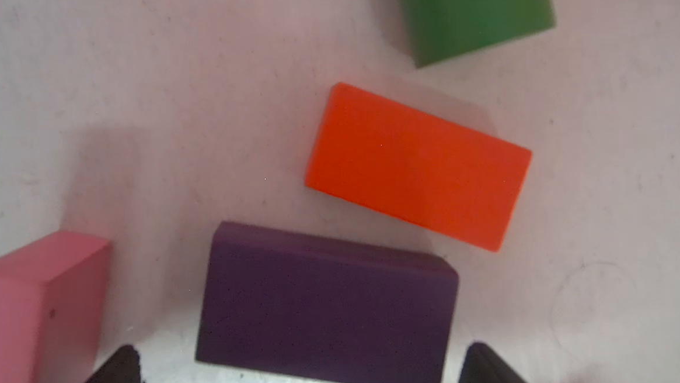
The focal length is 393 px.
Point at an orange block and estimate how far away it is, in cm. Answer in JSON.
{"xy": [416, 163], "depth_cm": 9.6}
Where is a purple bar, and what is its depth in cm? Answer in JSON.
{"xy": [323, 309], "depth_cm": 9.8}
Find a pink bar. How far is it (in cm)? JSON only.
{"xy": [26, 338], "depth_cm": 7.9}
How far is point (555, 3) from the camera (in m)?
0.11
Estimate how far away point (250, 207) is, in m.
0.11
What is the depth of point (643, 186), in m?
0.11
